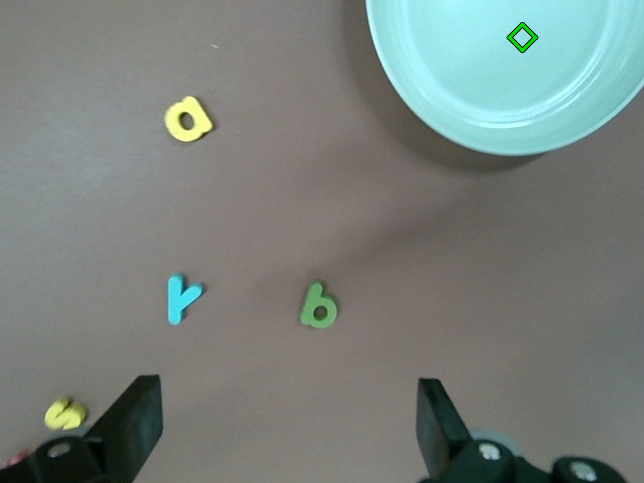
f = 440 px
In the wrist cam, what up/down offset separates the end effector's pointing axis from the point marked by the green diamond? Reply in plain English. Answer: Just 17.1 centimetres up.
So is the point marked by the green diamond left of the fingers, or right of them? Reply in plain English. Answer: Easy: right.
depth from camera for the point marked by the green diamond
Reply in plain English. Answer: Estimated at 28.2 centimetres.
